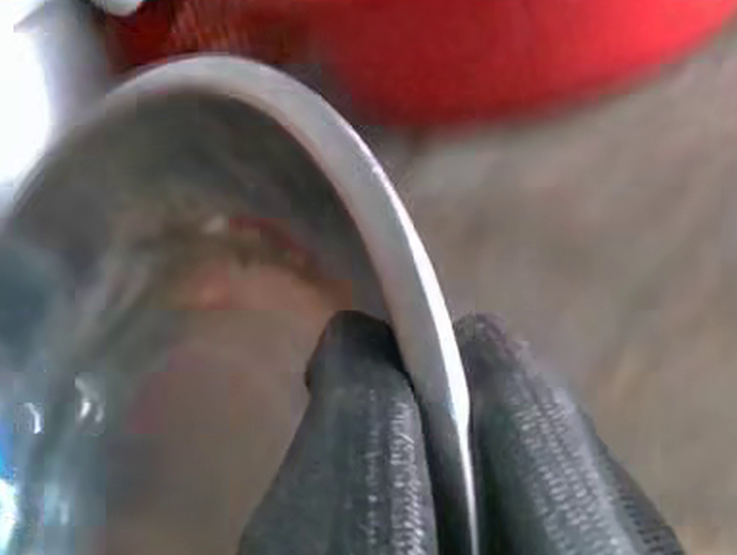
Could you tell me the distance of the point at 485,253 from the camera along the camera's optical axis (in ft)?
0.89

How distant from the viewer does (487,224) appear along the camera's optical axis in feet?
0.93

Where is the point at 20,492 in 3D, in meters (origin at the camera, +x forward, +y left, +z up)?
(0.184, 0.083, -0.051)

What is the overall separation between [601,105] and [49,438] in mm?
245

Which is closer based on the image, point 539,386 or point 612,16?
point 539,386

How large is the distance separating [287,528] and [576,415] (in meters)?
0.03

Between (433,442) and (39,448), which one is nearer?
(433,442)

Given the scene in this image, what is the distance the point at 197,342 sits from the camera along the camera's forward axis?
0.16 m

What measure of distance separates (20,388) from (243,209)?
0.269 ft

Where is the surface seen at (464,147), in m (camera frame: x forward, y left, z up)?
(0.335, -0.041, 0.055)

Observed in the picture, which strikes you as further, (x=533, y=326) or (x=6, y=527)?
(x=533, y=326)

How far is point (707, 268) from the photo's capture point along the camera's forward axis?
0.23 metres

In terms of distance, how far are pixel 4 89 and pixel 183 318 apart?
0.24 m

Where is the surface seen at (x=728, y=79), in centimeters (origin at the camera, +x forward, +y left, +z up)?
(30.3, -13.9, 7.6)

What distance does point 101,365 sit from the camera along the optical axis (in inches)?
7.17

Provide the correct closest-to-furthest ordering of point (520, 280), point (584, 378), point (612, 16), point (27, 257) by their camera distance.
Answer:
1. point (27, 257)
2. point (584, 378)
3. point (520, 280)
4. point (612, 16)

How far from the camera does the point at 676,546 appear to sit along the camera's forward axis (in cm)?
6.5

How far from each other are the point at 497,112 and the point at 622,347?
0.497 feet

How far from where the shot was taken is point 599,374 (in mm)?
208

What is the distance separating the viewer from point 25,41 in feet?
1.15

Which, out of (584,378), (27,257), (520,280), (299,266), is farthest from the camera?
(520,280)

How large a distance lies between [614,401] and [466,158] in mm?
152

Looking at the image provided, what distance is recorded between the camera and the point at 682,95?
30.6 cm
